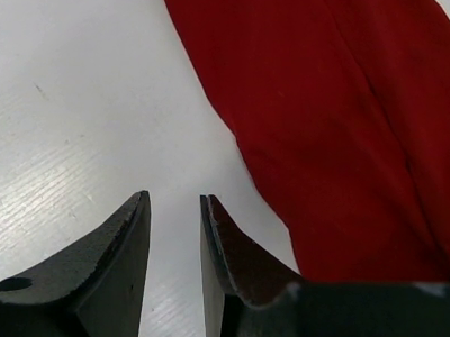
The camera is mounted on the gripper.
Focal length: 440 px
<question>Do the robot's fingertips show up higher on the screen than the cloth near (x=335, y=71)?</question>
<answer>No.</answer>
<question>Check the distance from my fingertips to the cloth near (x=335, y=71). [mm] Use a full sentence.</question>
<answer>The distance from the fingertips to the cloth is 245 millimeters.</answer>
